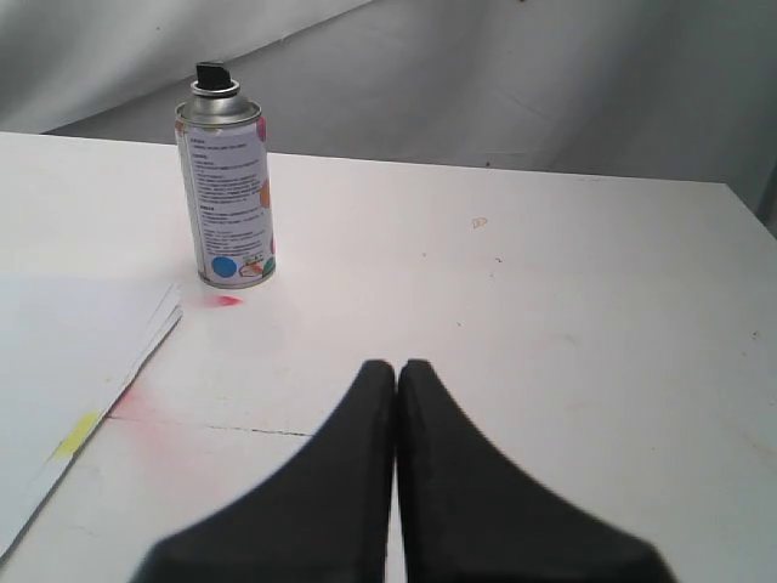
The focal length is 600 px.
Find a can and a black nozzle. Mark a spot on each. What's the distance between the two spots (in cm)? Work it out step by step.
Can: at (220, 126), depth ≈ 39.8 cm
Black nozzle: at (214, 78), depth ≈ 40.2 cm
Offset in the image plane ≈ 3.4 cm
Depth offset = 40.2 - 39.8 = 0.4 cm
Total distance = √(offset in the image plane² + depth offset²) = √(3.4² + 0.4²) = 3.4 cm
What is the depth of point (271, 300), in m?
0.453
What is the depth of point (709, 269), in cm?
51.9
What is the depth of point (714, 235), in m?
0.573
